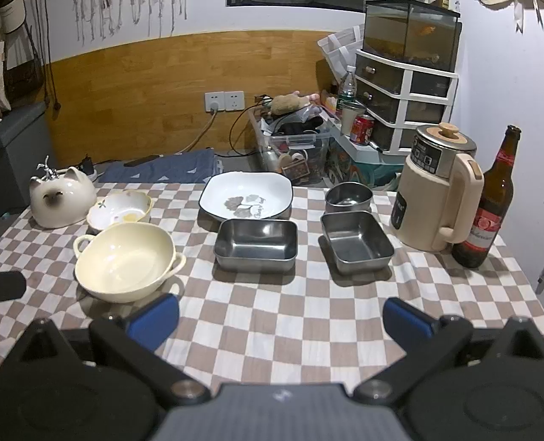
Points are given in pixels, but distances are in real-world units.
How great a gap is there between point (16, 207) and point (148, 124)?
73.4cm

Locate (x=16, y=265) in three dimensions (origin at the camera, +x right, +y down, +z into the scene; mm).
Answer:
(-567, 95, 522)

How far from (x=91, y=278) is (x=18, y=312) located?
0.569 ft

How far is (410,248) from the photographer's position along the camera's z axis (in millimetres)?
557

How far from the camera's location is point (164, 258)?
0.543m

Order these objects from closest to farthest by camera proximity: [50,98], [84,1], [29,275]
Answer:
[29,275]
[84,1]
[50,98]

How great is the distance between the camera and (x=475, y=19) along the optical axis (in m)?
0.581

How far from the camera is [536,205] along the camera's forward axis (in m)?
0.495

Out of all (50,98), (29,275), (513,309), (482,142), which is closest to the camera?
(513,309)

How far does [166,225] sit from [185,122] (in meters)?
0.833

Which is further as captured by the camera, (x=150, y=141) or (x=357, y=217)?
(x=150, y=141)

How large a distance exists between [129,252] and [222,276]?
201mm

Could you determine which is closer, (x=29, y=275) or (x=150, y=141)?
(x=29, y=275)

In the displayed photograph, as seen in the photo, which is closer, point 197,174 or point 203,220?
point 203,220

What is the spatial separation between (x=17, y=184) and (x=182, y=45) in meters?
0.898

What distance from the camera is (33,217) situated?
2.183 ft

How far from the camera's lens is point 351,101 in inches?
38.46

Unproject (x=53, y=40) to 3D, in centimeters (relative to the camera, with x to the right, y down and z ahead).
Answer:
(-101.0, -83.1, 100.7)

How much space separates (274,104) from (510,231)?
0.913 m

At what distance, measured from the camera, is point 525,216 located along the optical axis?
0.530 m

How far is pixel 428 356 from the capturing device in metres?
0.064

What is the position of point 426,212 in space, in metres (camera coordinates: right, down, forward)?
(0.255, -0.013, 0.477)

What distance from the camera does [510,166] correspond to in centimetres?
39.5
